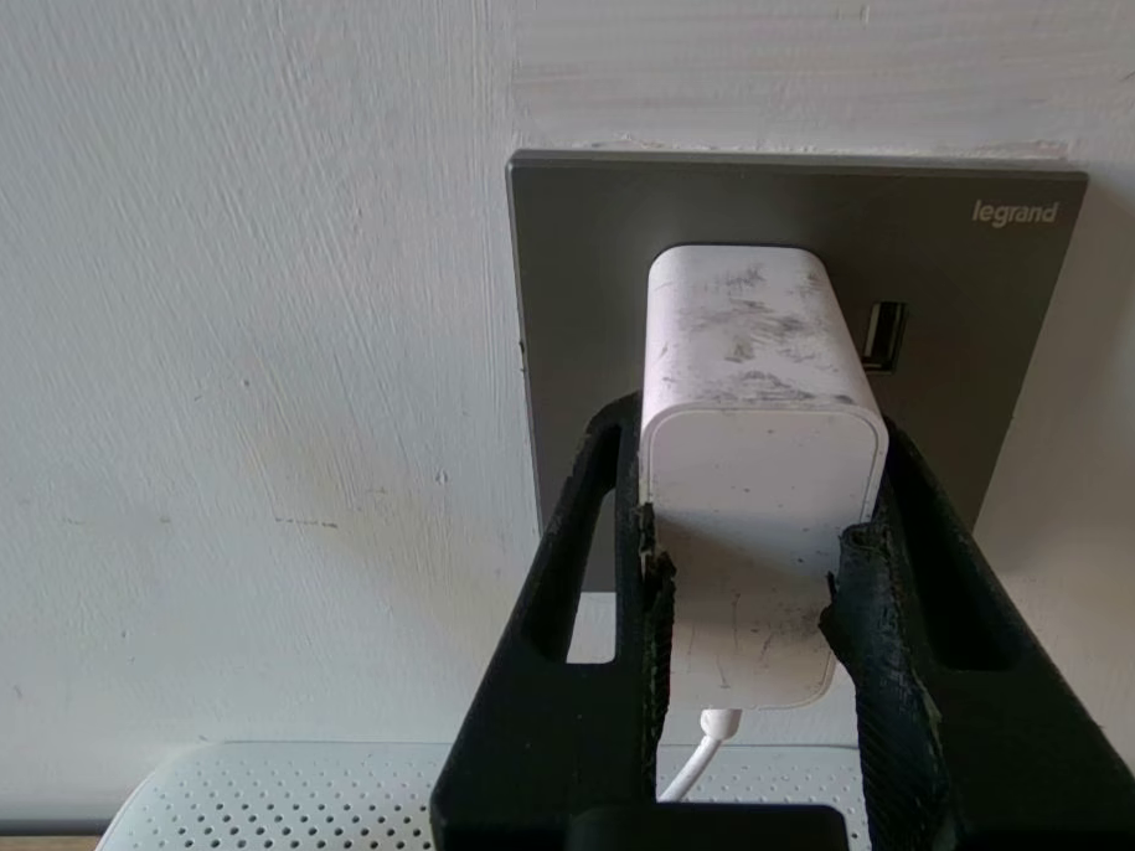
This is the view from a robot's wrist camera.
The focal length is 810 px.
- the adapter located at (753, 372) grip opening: 0.029 m
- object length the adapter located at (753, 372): 0.070 m
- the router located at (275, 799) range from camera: 0.202 m
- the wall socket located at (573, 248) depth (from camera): 0.128 m
